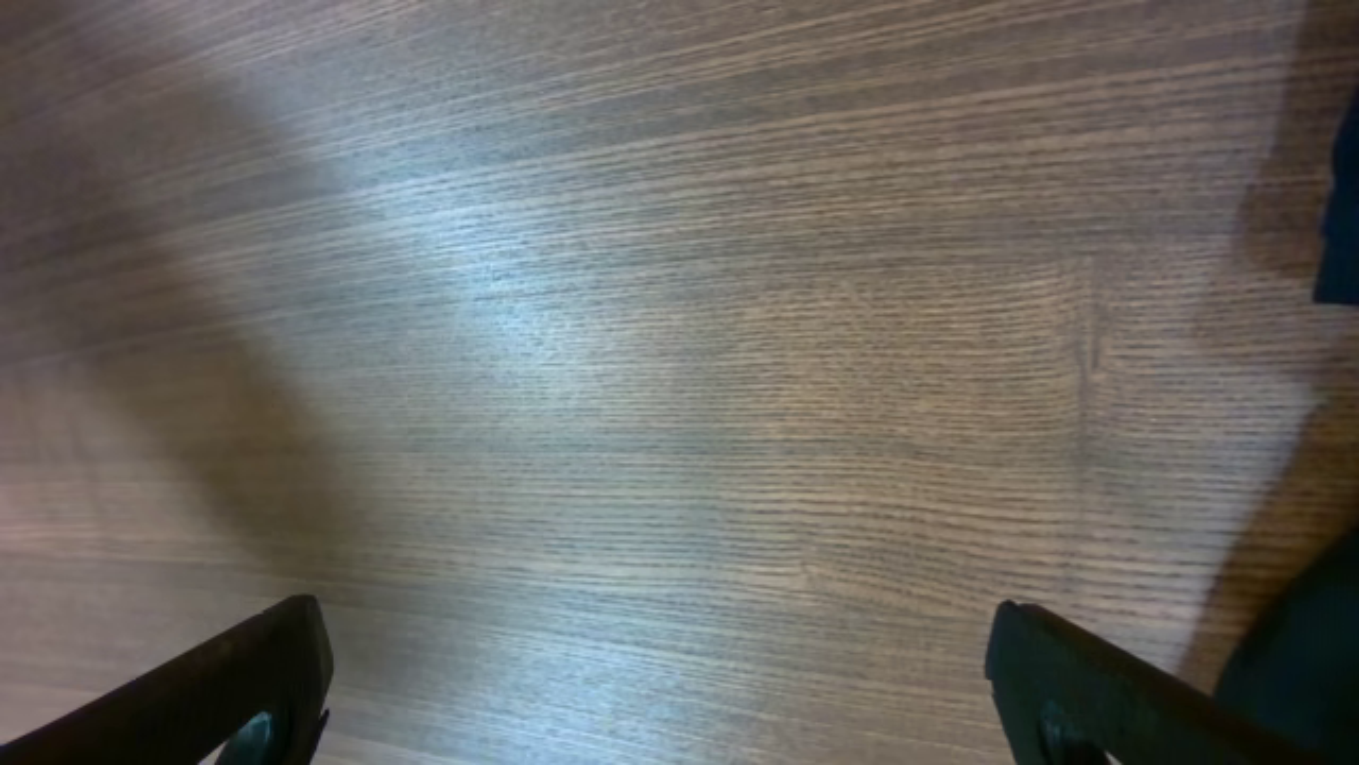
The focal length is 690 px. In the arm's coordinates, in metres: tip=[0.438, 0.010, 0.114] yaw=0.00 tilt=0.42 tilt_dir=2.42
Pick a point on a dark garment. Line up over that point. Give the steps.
Dark garment: at (1338, 283)
Spot straight below the gripper: (804, 437)
Offset right in the image ~ 0.118 m
Offset up in the image ~ 0.048 m
Image right, in the arm's axes = (cos(yaw), sin(yaw)) = (cos(0.00), sin(0.00)) = (1.000, 0.000)
Image up, in the arm's axes = (-sin(yaw), cos(yaw)) = (0.000, 1.000)
Move = offset right * image right + offset up * image up = 0.118 * (1.000, 0.000) + 0.048 * (0.000, 1.000) = (0.118, 0.048) m
Goal = tip + move = (0.438, 0.010) + (0.118, 0.048) = (0.556, 0.058) m
Distance to move = sqrt(0.118**2 + 0.048**2) = 0.127 m
Lined up to begin with (within 0.02 m)? 0.127 >= 0.02, so no
